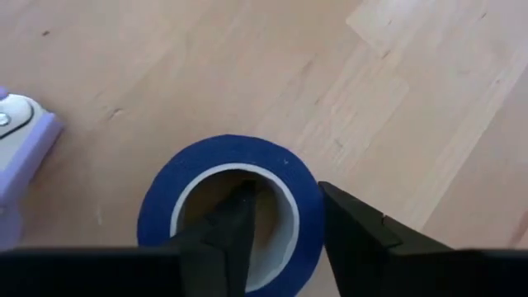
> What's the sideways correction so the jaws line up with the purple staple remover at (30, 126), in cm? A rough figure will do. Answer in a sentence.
To line the gripper up with the purple staple remover at (30, 126), it needs to move 8 cm left.
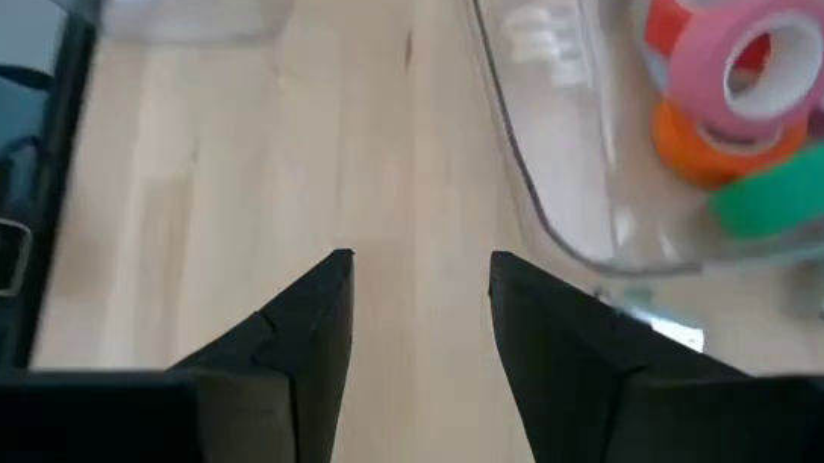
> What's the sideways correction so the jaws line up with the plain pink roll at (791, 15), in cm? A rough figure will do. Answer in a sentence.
To line the gripper up with the plain pink roll at (791, 15), it needs to move 16 cm right.
